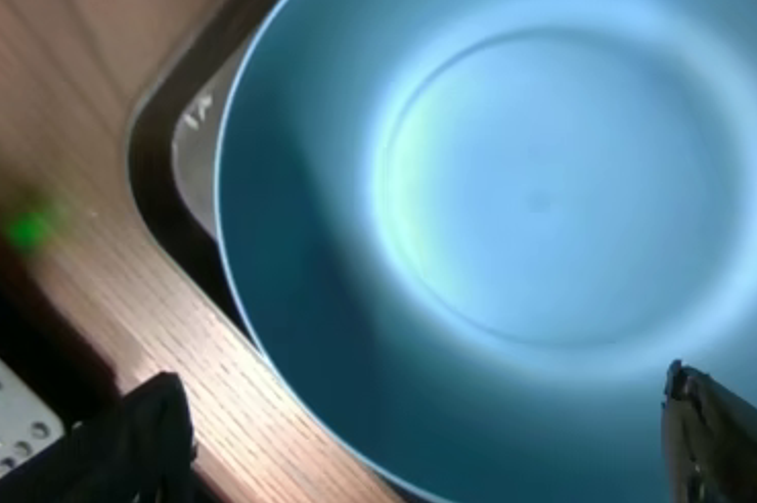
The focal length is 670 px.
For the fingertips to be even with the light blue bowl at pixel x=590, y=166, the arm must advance 139 mm.
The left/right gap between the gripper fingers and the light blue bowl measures 60 mm to the right.
